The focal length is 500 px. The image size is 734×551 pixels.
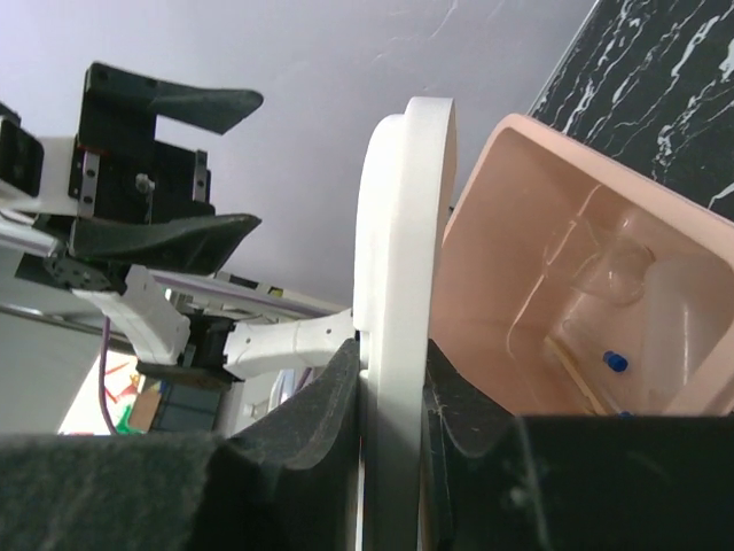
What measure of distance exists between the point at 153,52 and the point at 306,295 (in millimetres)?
488

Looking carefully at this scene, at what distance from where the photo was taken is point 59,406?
116.05 inches

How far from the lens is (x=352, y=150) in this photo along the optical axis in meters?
0.804

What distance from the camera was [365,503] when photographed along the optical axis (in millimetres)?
102

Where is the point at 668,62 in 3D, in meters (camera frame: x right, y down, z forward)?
(0.274, -0.194, 0.435)

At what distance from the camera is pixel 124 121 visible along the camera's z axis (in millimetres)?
379

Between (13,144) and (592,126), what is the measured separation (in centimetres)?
50.9

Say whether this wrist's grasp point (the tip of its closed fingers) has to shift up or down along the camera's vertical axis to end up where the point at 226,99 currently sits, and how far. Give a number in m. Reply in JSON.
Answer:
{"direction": "up", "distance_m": 0.148}

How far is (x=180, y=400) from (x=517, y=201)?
2.579 meters

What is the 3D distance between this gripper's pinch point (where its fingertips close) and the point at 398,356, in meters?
0.050

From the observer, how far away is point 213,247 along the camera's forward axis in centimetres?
36.8

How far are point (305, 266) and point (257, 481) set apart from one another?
0.916 meters

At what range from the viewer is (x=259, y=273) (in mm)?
960

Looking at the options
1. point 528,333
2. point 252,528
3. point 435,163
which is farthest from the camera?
point 528,333

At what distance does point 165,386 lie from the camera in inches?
104.11

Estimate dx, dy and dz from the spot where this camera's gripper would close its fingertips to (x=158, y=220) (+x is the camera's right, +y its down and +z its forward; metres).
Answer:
(-0.157, -0.060, 0.234)

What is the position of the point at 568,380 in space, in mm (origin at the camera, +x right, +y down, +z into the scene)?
(180, 94, 434)

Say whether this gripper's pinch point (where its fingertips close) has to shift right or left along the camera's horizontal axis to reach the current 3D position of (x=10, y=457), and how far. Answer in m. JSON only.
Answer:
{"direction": "left", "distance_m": 0.025}

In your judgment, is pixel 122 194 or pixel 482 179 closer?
pixel 122 194

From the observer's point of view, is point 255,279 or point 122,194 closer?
point 122,194

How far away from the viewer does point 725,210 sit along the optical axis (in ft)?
1.105

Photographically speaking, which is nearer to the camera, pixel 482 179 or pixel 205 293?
pixel 482 179

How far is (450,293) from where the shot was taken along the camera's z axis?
45.7 cm

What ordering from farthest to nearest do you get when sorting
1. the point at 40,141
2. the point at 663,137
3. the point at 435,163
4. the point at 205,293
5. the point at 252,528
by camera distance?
the point at 205,293 > the point at 663,137 > the point at 40,141 > the point at 435,163 > the point at 252,528

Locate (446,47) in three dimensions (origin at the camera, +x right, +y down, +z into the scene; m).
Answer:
(0.114, -0.324, 0.703)

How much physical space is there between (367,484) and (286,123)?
2.414 ft

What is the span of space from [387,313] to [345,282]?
34.69 inches
